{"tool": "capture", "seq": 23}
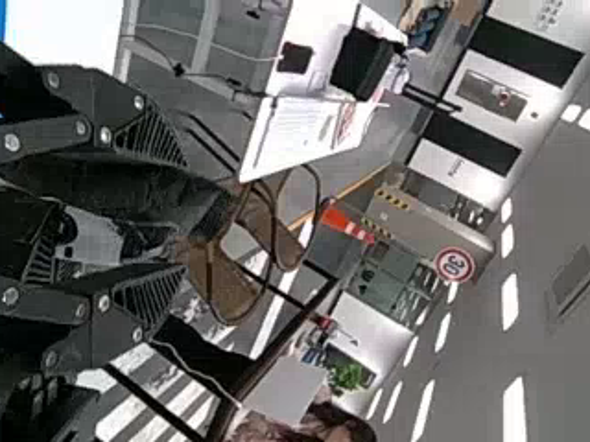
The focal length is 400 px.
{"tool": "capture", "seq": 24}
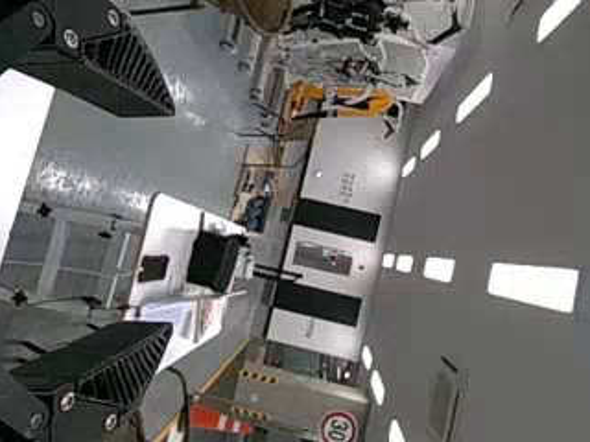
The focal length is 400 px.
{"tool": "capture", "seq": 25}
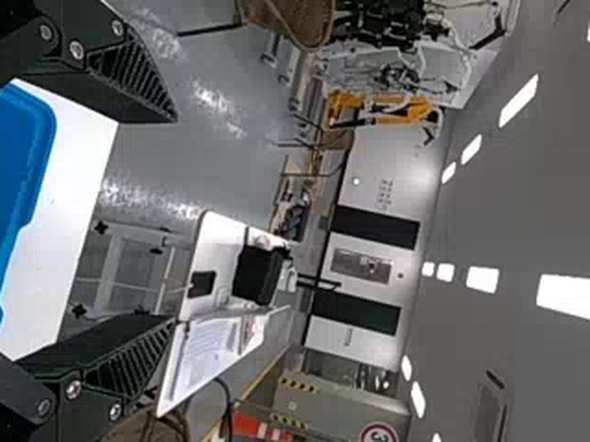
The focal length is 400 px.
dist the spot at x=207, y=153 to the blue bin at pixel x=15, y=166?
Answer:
2.36 m
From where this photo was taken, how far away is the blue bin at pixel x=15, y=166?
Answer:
0.39 m
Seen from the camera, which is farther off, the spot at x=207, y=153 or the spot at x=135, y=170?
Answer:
The spot at x=207, y=153
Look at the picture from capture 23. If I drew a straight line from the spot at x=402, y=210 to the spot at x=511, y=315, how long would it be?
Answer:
3.36 m
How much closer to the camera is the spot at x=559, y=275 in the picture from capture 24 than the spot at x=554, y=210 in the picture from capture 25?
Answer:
0.87 m
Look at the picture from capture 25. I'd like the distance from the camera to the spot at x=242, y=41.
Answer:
2.86 m
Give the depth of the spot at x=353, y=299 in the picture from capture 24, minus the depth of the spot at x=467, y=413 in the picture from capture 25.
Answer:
4.73 m
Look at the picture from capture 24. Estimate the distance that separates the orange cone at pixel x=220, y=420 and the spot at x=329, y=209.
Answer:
5.34 m
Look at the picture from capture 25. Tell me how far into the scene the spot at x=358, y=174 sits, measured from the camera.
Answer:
8.96 m
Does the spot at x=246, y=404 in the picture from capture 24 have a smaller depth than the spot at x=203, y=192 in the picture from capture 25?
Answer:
No
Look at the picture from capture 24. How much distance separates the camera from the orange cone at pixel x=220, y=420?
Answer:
4.64 m
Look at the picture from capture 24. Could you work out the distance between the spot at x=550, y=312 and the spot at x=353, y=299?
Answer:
6.66 m
